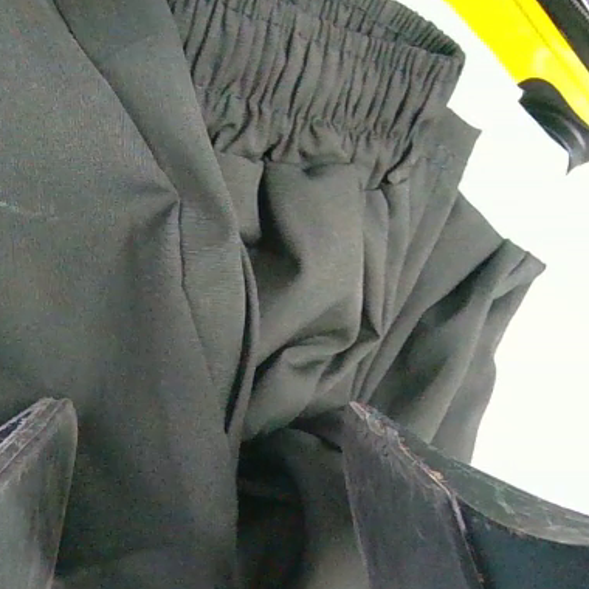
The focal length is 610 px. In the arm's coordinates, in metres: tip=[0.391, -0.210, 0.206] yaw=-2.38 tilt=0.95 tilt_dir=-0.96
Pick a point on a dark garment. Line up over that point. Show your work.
Dark garment: at (152, 196)
Going straight down, the gripper lands at: (207, 414)
Offset right in the picture ≈ -0.015 m
Offset up in the picture ≈ 0.051 m
Picture right, in the arm's axes = (cos(yaw), sin(yaw)) = (cos(-2.38), sin(-2.38)) = (-0.724, -0.690)
Picture up, in the arm's axes = (-sin(yaw), cos(yaw)) = (0.690, -0.724)
Move = offset right · picture right + offset up · picture up = -0.015 · (-0.724, -0.690) + 0.051 · (0.690, -0.724) = (0.046, -0.027) m
New position = tip + move = (0.391, -0.210) + (0.046, -0.027) = (0.437, -0.237) m
Distance to move = √(0.046² + (-0.027)²) = 0.053 m
Lined up already (within 0.02 m)? 0.053 ≥ 0.02, so no
